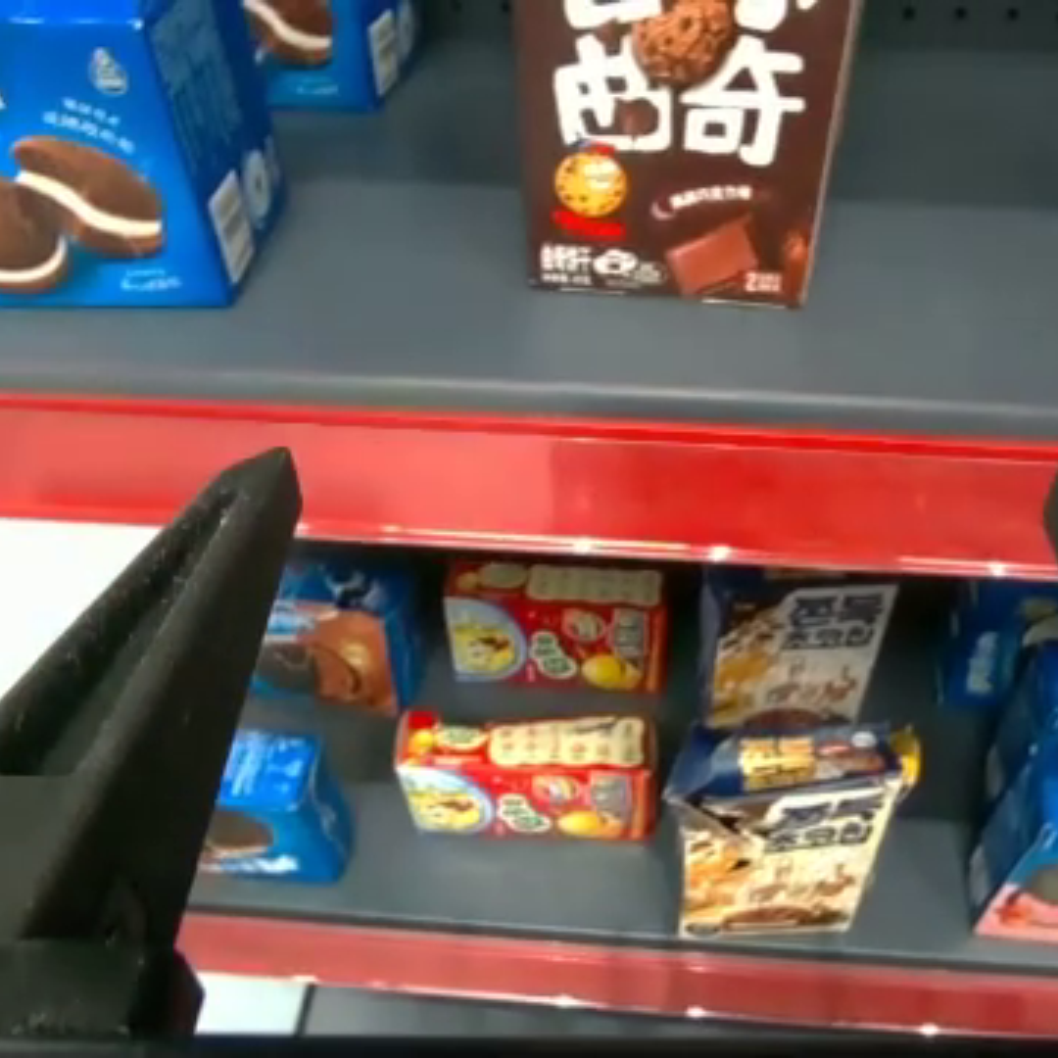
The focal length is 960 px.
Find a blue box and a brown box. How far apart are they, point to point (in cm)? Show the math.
Blue box: pixel (27, 148), depth ≈ 27.1 cm
Brown box: pixel (668, 148), depth ≈ 27.5 cm
Gap in the image plane ≈ 18.3 cm
Depth gap = 27.5 − 27.1 = 0.4 cm
Total distance = √(gap in the image plane² + depth gap²) = √(18.3² + 0.4²) = 18.3 cm
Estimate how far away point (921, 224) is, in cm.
34.0
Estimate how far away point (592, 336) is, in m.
0.294
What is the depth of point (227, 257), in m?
0.303
